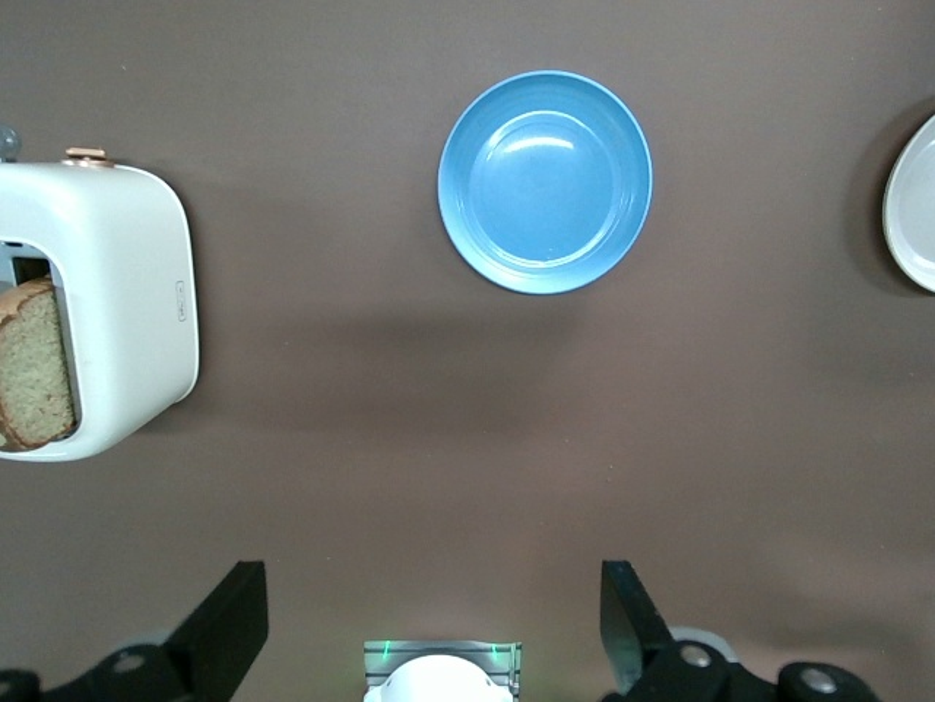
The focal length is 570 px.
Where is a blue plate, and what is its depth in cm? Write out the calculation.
Pixel: (545, 183)
Endpoints: (544, 70), (544, 294)
Size in pixels = 294 - 70 = 224 px
Actual size ≈ 20.0 cm
Depth = focal length · actual size / size in pixels = 570 · 20.0 / 224 = 50.9 cm
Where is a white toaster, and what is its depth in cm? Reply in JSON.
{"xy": [126, 293], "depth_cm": 43.8}
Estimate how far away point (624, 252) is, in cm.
53.8
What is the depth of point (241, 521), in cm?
64.3
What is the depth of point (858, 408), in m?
0.625
